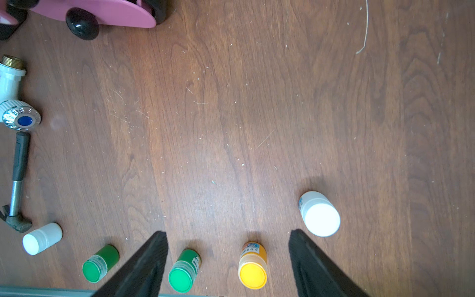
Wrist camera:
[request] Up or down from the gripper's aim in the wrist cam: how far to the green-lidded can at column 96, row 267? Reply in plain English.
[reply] Go 16.3 centimeters down.
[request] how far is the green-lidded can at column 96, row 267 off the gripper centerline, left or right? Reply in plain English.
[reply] Approximately 19.3 centimeters left.
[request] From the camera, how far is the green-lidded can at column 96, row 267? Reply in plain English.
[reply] Close to 23.7 centimeters.
